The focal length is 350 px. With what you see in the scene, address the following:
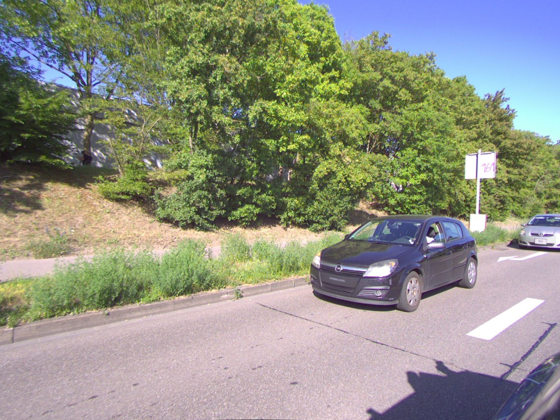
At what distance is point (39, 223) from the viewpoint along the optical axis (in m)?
8.77

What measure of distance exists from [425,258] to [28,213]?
9.73 m

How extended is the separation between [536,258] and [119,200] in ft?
45.5

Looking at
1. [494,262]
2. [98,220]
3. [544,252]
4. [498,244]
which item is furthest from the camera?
[498,244]

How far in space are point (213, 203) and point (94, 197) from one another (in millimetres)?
3874

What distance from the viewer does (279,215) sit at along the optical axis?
1409cm

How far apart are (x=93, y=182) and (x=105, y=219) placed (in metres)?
2.29

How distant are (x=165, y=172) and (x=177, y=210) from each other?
1242 millimetres

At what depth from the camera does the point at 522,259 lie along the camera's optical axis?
11.8m

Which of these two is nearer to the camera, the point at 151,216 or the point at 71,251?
the point at 71,251

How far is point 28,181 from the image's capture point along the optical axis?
34.3 feet

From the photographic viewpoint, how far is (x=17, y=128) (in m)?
10.1

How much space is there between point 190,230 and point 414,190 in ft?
50.2

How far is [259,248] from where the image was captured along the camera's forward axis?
7835mm

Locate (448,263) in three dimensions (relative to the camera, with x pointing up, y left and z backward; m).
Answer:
(-0.89, -2.90, -6.22)

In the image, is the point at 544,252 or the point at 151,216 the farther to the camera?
the point at 544,252

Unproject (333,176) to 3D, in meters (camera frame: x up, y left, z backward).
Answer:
(1.35, -2.21, -14.58)

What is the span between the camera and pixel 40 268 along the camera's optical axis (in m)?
6.28

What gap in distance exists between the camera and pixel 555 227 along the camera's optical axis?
48.6 feet

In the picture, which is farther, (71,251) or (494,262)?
(494,262)

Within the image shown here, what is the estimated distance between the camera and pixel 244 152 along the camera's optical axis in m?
12.5

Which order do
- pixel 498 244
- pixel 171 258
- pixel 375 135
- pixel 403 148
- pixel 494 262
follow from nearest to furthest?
pixel 171 258 → pixel 494 262 → pixel 498 244 → pixel 403 148 → pixel 375 135

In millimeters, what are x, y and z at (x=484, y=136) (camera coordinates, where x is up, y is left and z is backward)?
(5797, -16638, -29408)
